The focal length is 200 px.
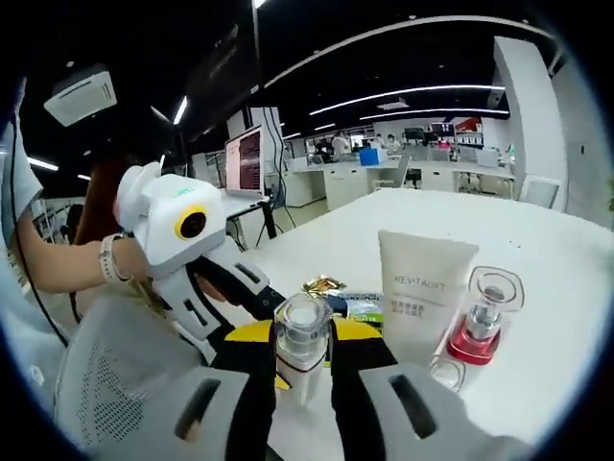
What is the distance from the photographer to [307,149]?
16.907ft

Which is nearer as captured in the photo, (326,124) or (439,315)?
(439,315)

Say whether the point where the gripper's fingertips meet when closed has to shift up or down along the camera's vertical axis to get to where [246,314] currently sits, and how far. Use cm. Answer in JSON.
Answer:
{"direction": "down", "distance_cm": 9.4}

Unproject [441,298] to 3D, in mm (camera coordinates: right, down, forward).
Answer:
(78, 39, 91)

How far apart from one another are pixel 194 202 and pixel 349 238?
48.2 cm

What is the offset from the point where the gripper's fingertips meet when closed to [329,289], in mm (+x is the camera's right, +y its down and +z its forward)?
(34, 54, 233)

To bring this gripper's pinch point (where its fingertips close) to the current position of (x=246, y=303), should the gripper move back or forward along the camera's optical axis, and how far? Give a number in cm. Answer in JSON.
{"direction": "forward", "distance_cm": 3.4}

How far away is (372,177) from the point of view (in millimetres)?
2591

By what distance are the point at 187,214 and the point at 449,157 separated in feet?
14.02

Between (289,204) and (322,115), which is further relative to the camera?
(322,115)

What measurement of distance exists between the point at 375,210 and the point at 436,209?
0.24 metres

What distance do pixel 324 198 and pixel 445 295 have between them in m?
4.00

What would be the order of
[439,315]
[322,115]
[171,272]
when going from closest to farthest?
[439,315]
[171,272]
[322,115]

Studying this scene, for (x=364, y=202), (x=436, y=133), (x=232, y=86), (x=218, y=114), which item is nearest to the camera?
(x=232, y=86)

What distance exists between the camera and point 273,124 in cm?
425.9

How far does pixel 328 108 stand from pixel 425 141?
104.25 inches

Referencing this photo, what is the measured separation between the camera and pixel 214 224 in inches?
5.83

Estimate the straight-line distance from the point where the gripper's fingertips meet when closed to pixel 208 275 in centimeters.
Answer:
11.0

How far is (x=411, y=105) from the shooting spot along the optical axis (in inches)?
167.35

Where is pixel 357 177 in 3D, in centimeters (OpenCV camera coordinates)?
(71.2, -71.9, 261.4)

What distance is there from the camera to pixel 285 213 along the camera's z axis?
3.63 m

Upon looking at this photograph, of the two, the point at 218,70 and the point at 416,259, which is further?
the point at 218,70

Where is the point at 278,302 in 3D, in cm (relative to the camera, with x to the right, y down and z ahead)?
(-2.2, 6.0, 16.1)

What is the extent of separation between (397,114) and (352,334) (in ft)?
20.52

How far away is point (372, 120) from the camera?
16.465 feet

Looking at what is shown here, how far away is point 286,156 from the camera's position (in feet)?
13.46

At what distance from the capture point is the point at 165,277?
0.13 m
